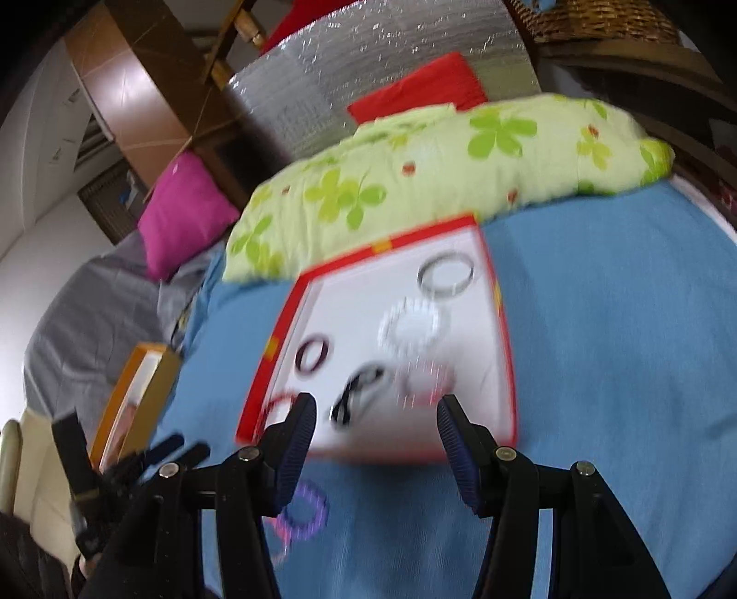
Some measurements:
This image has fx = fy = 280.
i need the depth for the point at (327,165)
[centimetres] 45.9 centimetres.
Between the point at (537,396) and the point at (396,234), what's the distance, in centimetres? 25.8 centimetres.
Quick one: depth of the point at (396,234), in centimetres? 35.1 centimetres.
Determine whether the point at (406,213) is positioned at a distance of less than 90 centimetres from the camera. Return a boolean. True
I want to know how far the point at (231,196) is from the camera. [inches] 32.1 inches.
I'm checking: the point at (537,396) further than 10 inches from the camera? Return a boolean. False
